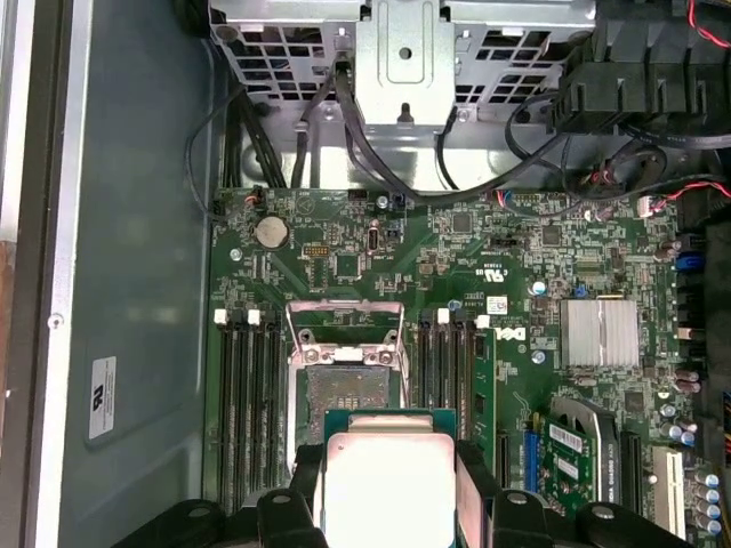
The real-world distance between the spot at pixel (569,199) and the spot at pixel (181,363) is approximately 10.3 inches.
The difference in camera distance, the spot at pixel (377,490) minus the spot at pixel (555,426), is -4.1 inches.
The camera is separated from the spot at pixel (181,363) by 10.0 inches.
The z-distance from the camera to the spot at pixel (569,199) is 11.6 inches.
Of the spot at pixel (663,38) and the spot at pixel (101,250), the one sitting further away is the spot at pixel (663,38).
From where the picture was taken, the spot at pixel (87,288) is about 6.5 inches away.
